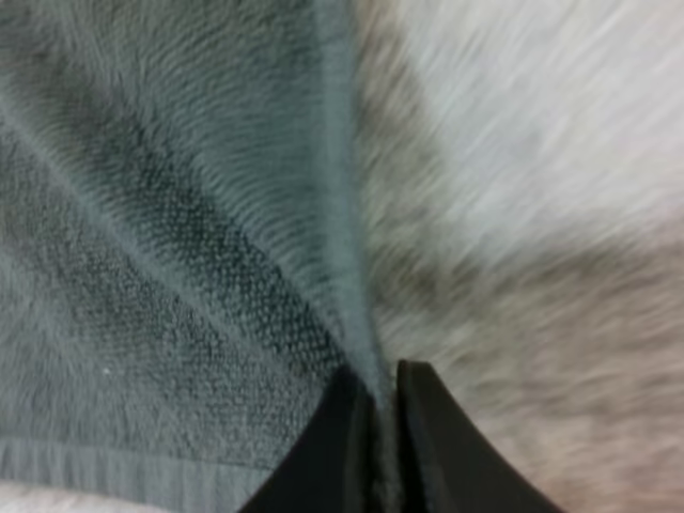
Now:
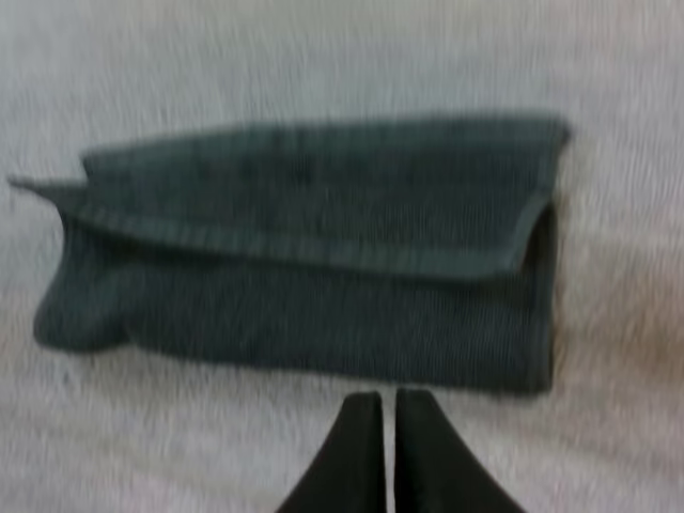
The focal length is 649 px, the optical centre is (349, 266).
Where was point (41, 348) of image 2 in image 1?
out of view
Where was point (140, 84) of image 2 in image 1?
out of view
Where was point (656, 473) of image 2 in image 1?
out of view
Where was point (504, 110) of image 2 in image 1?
out of view
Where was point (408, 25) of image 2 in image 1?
out of view
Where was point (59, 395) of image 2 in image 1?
out of view
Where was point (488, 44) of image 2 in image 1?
out of view
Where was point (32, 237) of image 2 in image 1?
out of view
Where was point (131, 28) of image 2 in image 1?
out of view
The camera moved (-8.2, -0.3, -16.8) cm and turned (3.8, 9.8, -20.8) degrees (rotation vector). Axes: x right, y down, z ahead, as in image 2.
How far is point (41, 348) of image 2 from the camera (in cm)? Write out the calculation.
In image 1: out of view, so can't triangulate
Depth by eye ≈ 39.9 cm
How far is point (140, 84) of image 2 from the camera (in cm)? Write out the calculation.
In image 1: out of view, so can't triangulate
Depth by eye ≈ 38.9 cm
